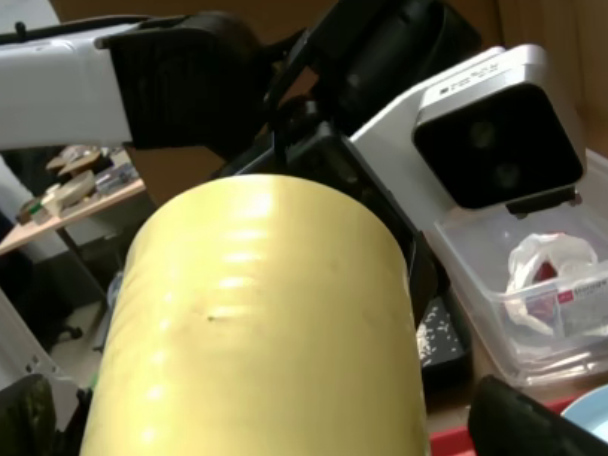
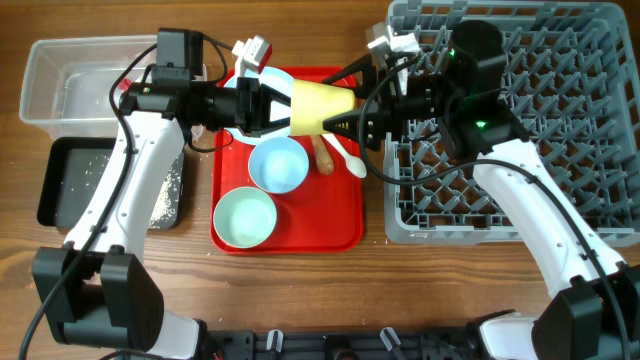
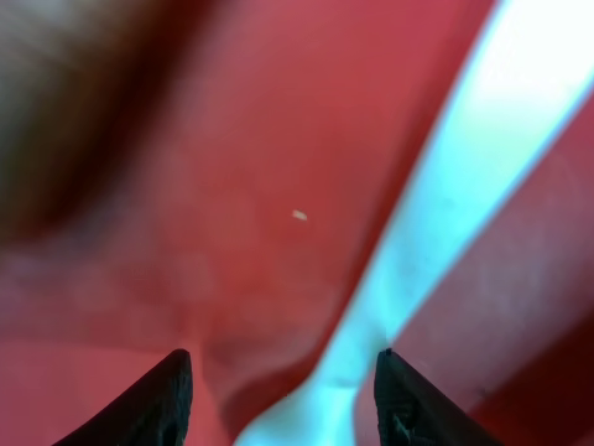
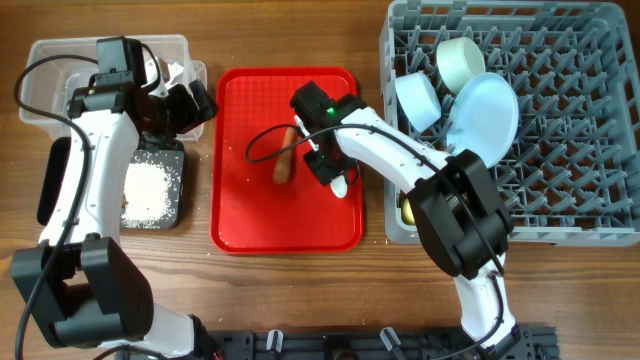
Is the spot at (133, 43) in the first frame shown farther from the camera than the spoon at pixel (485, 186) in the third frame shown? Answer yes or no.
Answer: yes
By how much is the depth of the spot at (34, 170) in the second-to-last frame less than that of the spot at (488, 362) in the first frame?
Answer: 409 mm
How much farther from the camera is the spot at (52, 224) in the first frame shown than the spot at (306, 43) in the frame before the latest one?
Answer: 2084 mm
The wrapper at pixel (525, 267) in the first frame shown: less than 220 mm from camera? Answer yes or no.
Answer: no
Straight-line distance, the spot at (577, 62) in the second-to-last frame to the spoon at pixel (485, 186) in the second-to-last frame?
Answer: roughly 29 mm
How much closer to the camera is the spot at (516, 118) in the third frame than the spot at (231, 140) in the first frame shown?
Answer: 149 mm
